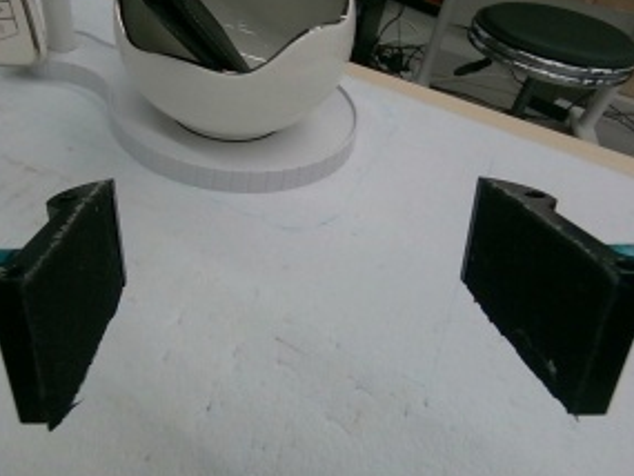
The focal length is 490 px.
Prompt: Figure out whether the bowl @ (234, 81) or the key @ (7, 12) is nearer the camera.
Response: The bowl

Prompt: In this picture, how far from the camera is pixel (512, 58)? Measure in millimetres.
Response: 970 millimetres

Prompt: which is nearer, pixel (359, 25) or pixel (74, 332)
Response: Pixel (74, 332)

Prompt: Which one is closer to the lens, pixel (127, 417) or pixel (301, 294), in this image?
Response: Pixel (127, 417)

